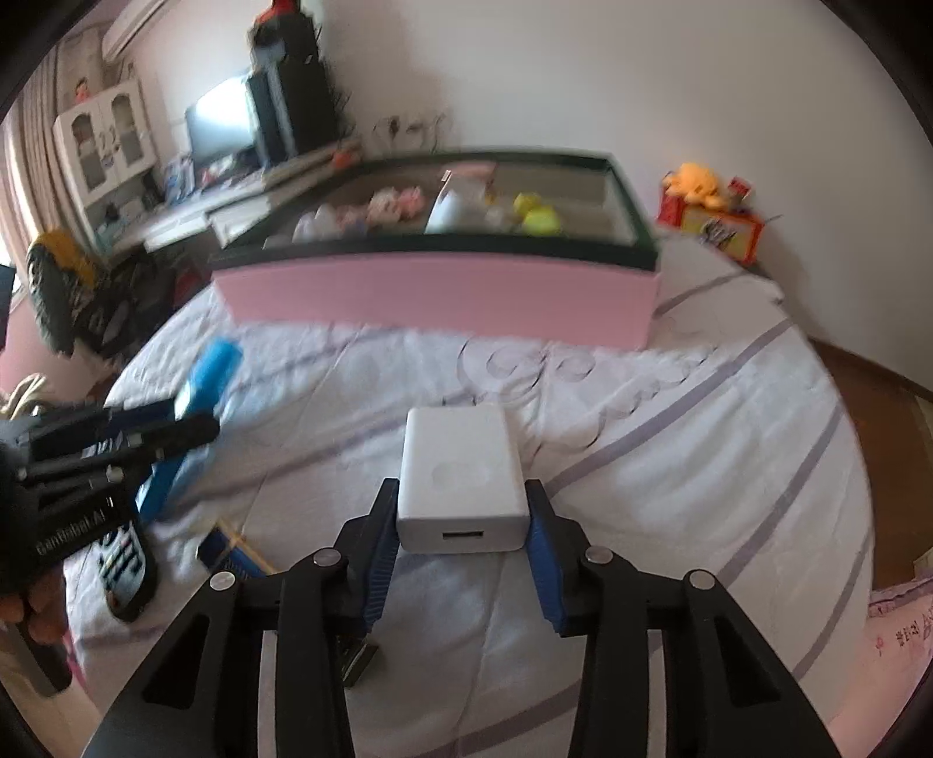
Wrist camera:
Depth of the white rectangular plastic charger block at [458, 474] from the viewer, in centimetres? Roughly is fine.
11
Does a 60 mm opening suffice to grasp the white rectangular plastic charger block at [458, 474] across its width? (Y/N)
Y
